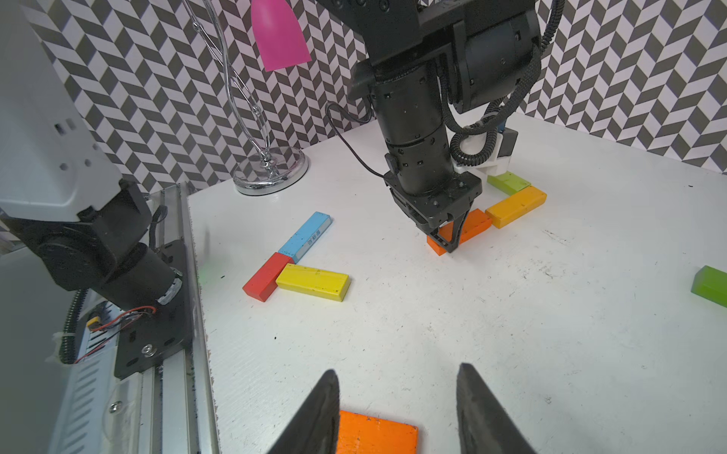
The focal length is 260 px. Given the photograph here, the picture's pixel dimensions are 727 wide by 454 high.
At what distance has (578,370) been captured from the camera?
0.207 metres

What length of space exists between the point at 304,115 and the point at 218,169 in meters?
0.224

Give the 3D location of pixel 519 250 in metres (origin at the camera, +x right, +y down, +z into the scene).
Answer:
(0.194, 0.027, 0.306)

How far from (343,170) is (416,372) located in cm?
36.8

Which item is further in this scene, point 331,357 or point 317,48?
point 317,48

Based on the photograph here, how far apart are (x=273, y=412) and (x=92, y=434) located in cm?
16.2

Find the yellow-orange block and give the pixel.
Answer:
(515, 206)

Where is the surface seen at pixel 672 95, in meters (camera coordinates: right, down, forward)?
(0.461, -0.184, 0.360)

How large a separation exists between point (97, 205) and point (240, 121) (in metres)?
0.289

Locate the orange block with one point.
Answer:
[470, 228]

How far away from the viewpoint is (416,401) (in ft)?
0.696

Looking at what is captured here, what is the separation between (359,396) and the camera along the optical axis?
0.222 m

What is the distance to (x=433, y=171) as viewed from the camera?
231 millimetres

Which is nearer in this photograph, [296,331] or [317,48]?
[296,331]

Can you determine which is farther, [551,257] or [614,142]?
[614,142]

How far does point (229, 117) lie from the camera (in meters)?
0.544

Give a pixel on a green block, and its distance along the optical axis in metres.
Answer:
(508, 182), 0.384 metres

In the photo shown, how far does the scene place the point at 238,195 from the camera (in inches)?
19.40

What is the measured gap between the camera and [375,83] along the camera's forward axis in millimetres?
193

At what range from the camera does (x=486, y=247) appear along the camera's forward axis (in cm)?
31.6
